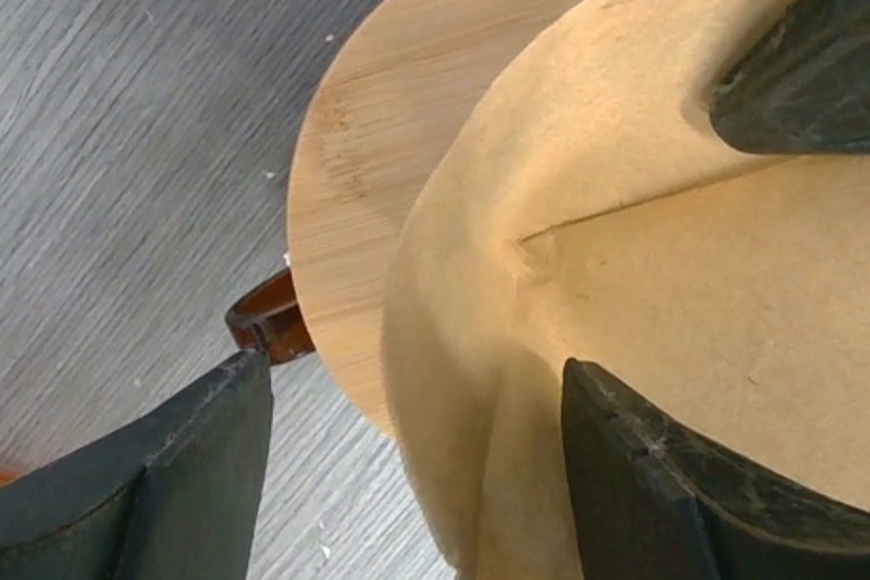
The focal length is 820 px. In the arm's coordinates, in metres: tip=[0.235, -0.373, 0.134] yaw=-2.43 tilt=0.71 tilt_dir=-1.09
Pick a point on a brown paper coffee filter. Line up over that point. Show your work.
Brown paper coffee filter: at (819, 298)
Spot straight below the gripper: (412, 374)
Offset right in the picture ≈ 0.066 m
Offset up in the picture ≈ 0.017 m
Picture right, in the arm's axes = (cos(yaw), sin(yaw)) = (cos(-2.43), sin(-2.43)) = (-0.757, -0.653)
Picture up, in the arm's axes = (-sin(yaw), cos(yaw)) = (0.653, -0.757)
Move = offset right * picture right + offset up * picture up = 0.066 * (-0.757, -0.653) + 0.017 * (0.653, -0.757) = (-0.039, -0.056) m
Target = tip + move = (0.235, -0.373) + (-0.039, -0.056) = (0.196, -0.429) m
Distance to move = sqrt((-0.039)^2 + (-0.056)^2) = 0.068 m
Lined up to begin with (within 0.02 m)? 0.068 >= 0.02, so no
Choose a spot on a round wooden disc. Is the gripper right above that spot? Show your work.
Round wooden disc: at (446, 33)
Spot straight below the gripper: (412, 374)
Offset right in the picture ≈ 0.010 m
Offset up in the picture ≈ 0.062 m
Picture right, in the arm's axes = (cos(yaw), sin(yaw)) = (cos(-2.43), sin(-2.43)) = (-0.757, -0.653)
Picture up, in the arm's axes = (-sin(yaw), cos(yaw)) = (0.653, -0.757)
Move = offset right * picture right + offset up * picture up = 0.010 * (-0.757, -0.653) + 0.062 * (0.653, -0.757) = (0.033, -0.053) m
Target = tip + move = (0.235, -0.373) + (0.033, -0.053) = (0.268, -0.426) m
Distance to move = sqrt(0.033^2 + (-0.053)^2) = 0.062 m
Lined up (within 0.02 m)? 0.062 >= 0.02, so no
